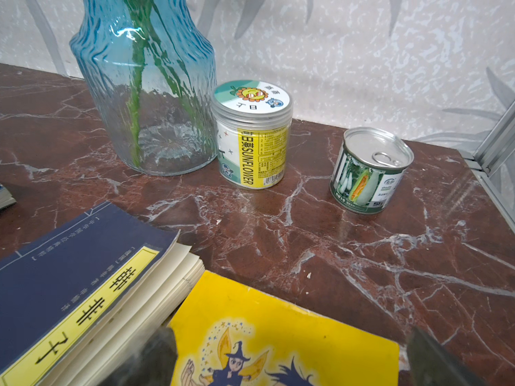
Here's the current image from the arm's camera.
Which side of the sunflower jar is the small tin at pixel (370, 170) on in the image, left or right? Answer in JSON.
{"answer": "right"}
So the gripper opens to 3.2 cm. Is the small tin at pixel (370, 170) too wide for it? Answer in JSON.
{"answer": true}
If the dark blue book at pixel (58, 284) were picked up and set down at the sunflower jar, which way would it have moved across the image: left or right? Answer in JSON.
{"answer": "right"}
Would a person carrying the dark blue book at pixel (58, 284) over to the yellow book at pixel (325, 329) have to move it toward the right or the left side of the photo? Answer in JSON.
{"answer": "right"}
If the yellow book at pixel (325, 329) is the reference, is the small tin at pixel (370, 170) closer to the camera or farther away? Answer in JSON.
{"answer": "farther"}
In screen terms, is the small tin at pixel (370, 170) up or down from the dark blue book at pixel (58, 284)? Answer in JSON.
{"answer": "up"}
